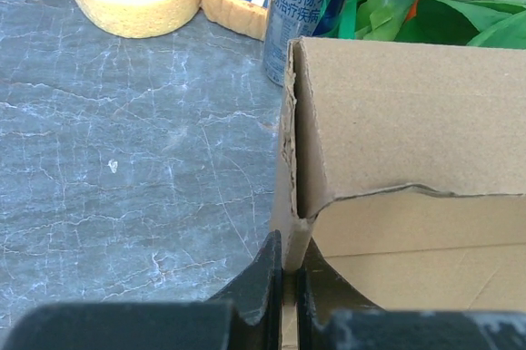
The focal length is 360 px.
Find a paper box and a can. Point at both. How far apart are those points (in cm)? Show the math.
Paper box: at (429, 170), depth ≈ 8.1 cm
Can: at (305, 4), depth ≈ 22.0 cm
Gap in the image plane ≈ 11.6 cm
Depth gap = 22.0 - 8.1 = 13.9 cm
Distance = √(gap in the image plane² + depth gap²) = √(11.6² + 13.9²) = 18.1 cm
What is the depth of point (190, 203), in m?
0.262
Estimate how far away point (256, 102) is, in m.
0.297
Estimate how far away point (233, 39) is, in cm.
31.4
